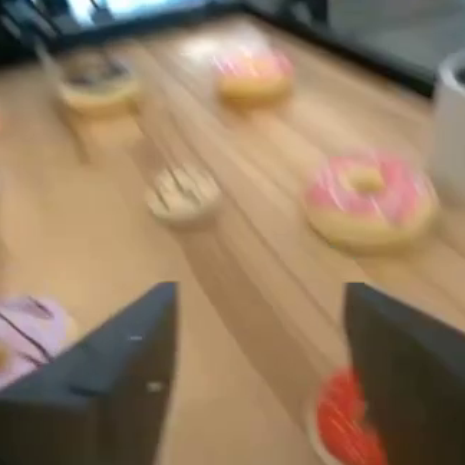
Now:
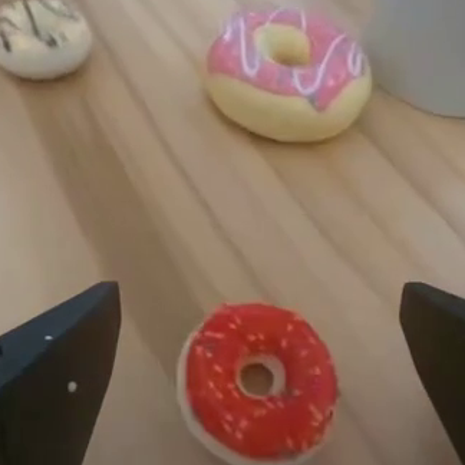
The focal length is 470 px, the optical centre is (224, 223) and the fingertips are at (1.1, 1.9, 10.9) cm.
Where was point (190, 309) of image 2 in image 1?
[311, 375]
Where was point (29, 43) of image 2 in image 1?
[177, 199]
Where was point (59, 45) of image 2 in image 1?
[198, 198]
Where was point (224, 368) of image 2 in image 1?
[342, 411]
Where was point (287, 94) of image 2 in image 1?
[369, 215]
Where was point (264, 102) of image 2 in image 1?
[352, 224]
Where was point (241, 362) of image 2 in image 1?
[353, 407]
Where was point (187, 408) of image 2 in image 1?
[320, 444]
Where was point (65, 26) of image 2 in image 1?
[201, 185]
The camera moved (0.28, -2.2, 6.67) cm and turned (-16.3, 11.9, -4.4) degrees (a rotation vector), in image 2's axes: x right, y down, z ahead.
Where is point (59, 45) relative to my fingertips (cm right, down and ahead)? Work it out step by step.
In image 1: (198, 198)
Lens distortion: small
Corrected for the turn = (198, 198) rotated by (16.3, -11.9, 4.4) degrees = (100, 48)
Parallax in x = 100 - 59 = 41 px
Pixels from centre = 100 - 224 = -124 px
Depth = (focal length * move right - pixels from centre * move ahead) / parallax = (470 * 0.28 - (-124) * 6.67) / 41 = (131.6 - (-827.08)) / 41 = 958.68 / 41 = 23.4 cm
Right of the camera = (x - centre x) * depth / focal length = (59 - 224) * 23.4 / 470 = -8.2 cm
Down from the camera = (y - centre y) * depth / focal length = (45 - 223) * 23.4 / 470 = -8.9 cm
From the fingertips = (right, down, depth) - fingertips = (-8.2, -8.9, 23.4) - (1.1, 1.9, 10.9) = (-9.3, -10.8, 12.5) cm
Between the fingers? no
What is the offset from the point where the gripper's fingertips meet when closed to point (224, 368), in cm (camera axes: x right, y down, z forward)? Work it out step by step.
In image 1: (342, 411)
Lens distortion: small
Corrected for the turn = (342, 411) rotated by (16.3, -11.9, 4.4) degrees = (229, 269)
Parallax in y = 269 - 368 = -99 px
Pixels from centre = 269 - 223 = 46 px
Depth = (focal length * move down - pixels from centre * move ahead) / parallax = (470 * (-2.2) - 46 * 6.67) / (-99) = (-1034 - 306.82) / (-99) = -1340.82 / (-99) = 13.5 cm
Right of the camera = (x - centre x) * depth / focal length = (224 - 224) * 13.5 / 470 = 0.0 cm
Down from the camera = (y - centre y) * depth / focal length = (368 - 223) * 13.5 / 470 = 4.2 cm
From the fingertips = (right, down, depth) - fingertips = (0.0, 4.2, 13.5) - (1.1, 1.9, 10.9) = (-1.1, 2.3, 2.6) cm
Between the fingers? no
